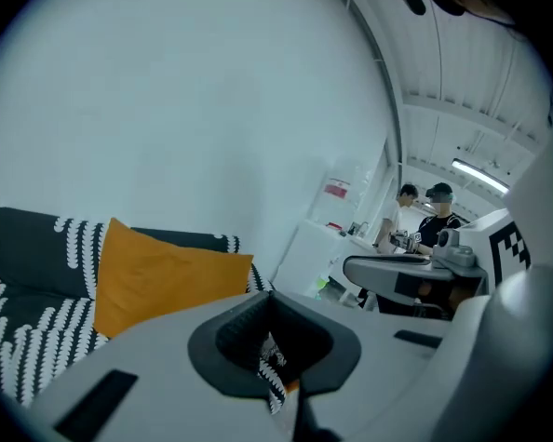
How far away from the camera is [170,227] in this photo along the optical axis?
516 mm

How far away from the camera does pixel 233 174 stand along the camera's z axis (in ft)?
2.01

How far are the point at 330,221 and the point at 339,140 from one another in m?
0.65

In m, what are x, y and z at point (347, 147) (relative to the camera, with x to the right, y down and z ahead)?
(0.622, -0.640, 1.090)

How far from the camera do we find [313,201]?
3.544 feet

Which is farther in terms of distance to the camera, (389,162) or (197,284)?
(389,162)

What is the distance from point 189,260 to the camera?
1.295 ft

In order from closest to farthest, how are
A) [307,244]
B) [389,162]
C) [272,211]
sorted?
[272,211] < [307,244] < [389,162]

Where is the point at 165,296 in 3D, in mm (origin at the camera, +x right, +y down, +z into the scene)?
(-325, 221, 314)

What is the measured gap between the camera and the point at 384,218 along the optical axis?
1.47 m

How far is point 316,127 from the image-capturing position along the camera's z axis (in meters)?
0.79

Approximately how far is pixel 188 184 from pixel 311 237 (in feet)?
2.57

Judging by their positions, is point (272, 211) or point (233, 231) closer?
point (233, 231)

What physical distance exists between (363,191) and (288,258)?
715 millimetres

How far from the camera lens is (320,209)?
967mm

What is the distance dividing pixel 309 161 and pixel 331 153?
26.3 cm

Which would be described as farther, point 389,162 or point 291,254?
point 389,162

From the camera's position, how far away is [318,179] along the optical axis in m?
1.01

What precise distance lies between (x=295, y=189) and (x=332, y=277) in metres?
1.52

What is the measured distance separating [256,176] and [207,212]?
11.84 inches

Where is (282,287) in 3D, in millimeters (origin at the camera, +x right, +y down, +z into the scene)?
(52, 540, 1069)

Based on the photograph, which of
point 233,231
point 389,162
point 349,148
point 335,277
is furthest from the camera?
point 389,162

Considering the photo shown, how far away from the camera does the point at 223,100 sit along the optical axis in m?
0.44
